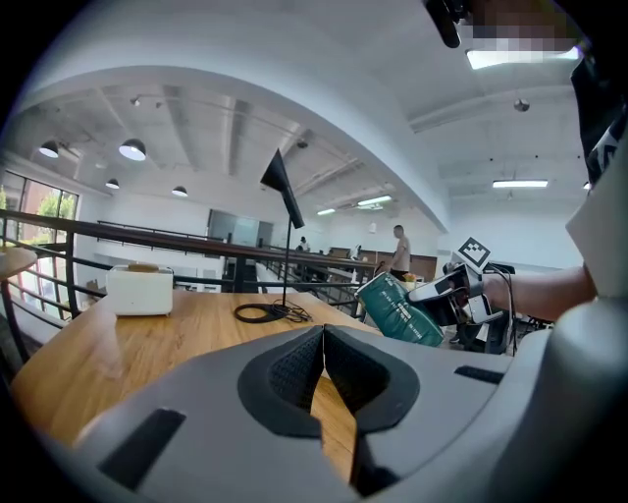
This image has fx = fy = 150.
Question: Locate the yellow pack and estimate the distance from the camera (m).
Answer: No yellow pack in view.

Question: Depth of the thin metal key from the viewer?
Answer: Not found.

